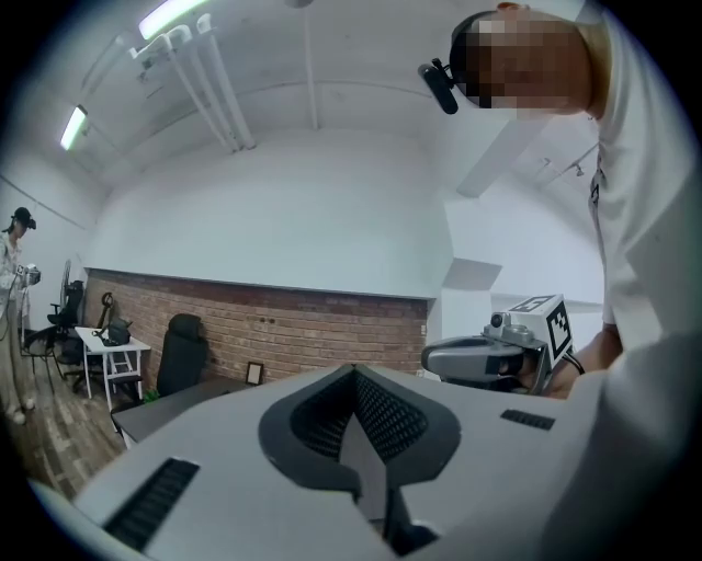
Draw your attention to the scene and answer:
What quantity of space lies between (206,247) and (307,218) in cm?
85.0

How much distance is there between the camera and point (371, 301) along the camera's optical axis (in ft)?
3.77

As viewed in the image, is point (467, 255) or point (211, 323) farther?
point (211, 323)

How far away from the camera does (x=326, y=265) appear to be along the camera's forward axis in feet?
3.44

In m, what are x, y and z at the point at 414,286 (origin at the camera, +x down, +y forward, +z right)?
(0.052, 1.042, 0.418)

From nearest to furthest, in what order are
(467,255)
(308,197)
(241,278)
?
(467,255) → (241,278) → (308,197)

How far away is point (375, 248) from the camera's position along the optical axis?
109.1 centimetres

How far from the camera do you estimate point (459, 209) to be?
963 mm

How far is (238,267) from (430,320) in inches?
54.72

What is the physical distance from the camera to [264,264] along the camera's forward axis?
1035 mm

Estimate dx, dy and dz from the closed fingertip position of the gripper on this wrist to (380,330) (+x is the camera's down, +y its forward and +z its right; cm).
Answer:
(30.5, 99.2, 19.8)

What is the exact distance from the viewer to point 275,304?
1.12 meters

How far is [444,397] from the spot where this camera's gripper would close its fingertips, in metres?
0.06

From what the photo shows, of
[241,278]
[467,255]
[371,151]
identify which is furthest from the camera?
[371,151]

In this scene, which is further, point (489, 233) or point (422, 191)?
point (422, 191)

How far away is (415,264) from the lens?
107.8 centimetres

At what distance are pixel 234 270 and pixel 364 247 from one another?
0.92 m

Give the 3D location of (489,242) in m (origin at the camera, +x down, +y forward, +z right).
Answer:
(-0.244, 0.911, 0.944)

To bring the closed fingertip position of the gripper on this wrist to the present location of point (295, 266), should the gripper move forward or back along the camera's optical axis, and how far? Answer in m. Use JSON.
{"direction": "forward", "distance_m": 0.928}

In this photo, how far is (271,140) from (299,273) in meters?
1.57

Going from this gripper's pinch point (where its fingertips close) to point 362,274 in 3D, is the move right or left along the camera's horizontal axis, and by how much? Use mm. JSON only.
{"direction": "right", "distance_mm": 70}

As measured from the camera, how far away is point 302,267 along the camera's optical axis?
3.404 ft

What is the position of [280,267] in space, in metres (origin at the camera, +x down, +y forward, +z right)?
(-0.071, 1.033, -0.458)

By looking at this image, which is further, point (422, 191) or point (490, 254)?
point (422, 191)

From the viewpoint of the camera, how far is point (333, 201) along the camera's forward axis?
1.17 m

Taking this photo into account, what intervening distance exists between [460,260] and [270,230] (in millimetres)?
1264

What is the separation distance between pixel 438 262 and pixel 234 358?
5.268 feet
